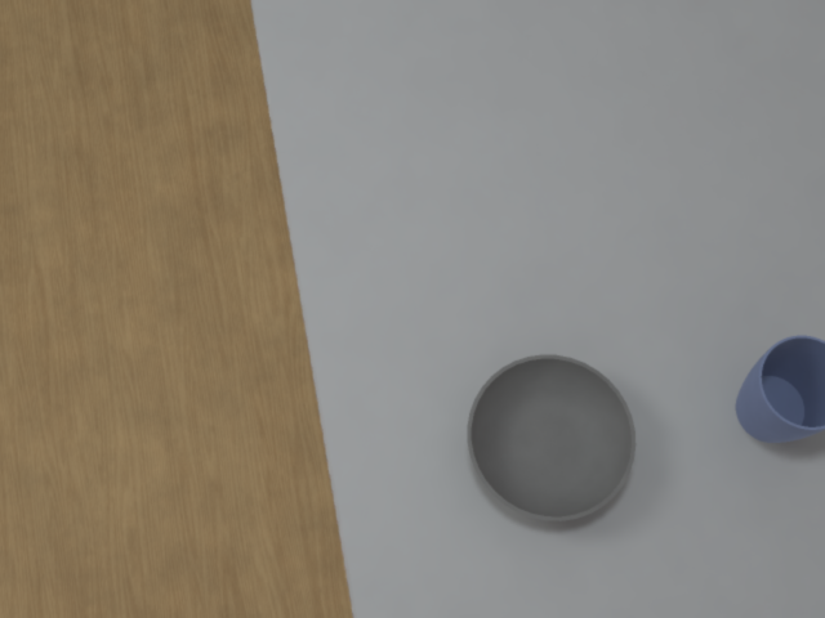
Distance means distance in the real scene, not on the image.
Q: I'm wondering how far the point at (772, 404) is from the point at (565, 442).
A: approximately 16 cm
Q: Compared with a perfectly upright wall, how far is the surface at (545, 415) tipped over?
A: approximately 90°
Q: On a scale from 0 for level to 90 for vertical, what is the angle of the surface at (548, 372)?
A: approximately 54°
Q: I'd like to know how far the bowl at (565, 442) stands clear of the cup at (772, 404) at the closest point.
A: approximately 8 cm
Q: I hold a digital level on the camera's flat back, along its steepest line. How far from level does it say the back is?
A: approximately 19°
